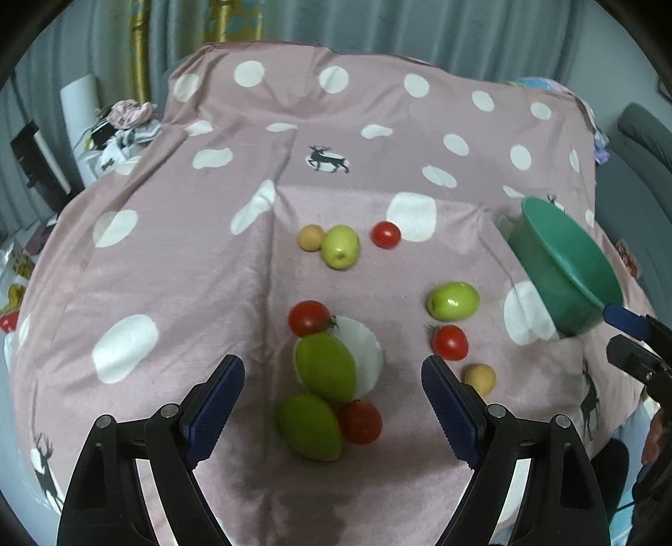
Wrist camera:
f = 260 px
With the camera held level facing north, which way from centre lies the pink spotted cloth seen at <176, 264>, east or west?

West.

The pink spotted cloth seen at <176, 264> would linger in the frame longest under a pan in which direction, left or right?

Left.

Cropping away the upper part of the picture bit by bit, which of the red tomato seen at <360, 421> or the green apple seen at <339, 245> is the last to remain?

The red tomato.

